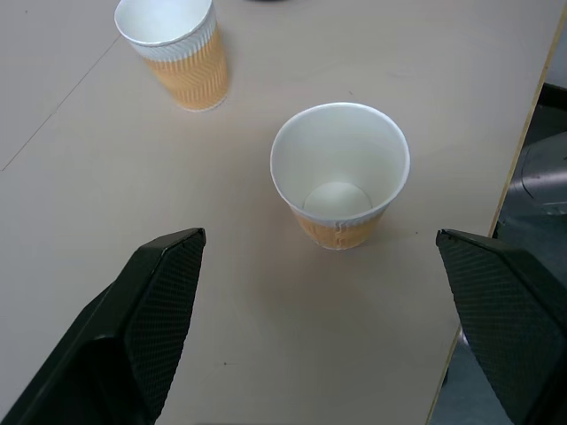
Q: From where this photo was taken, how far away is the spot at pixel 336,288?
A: 24.3 centimeters
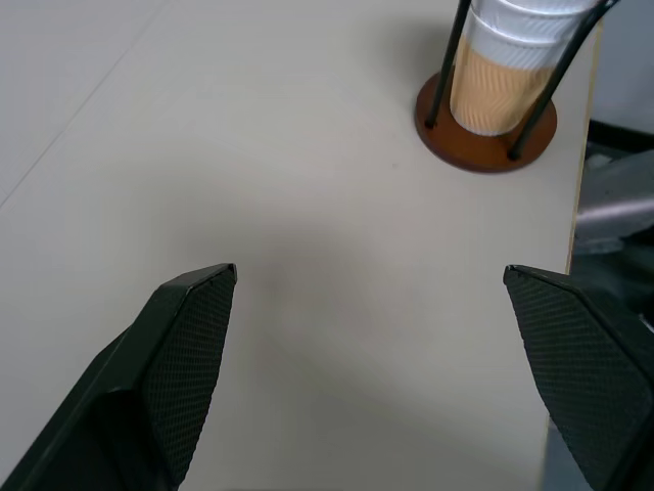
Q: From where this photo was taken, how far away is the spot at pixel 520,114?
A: 27.8 centimeters
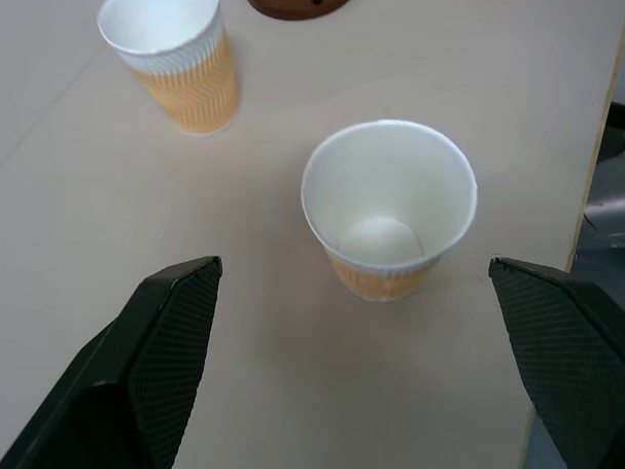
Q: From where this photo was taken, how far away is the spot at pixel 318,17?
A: 34.2 centimeters
